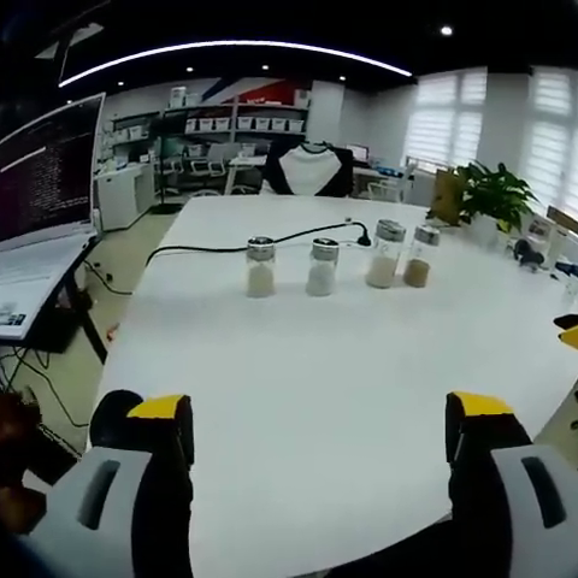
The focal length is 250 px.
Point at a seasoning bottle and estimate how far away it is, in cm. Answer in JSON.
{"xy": [389, 235], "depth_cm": 43.7}
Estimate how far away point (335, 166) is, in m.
1.208
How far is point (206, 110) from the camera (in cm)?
368.1
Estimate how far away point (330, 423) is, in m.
0.236
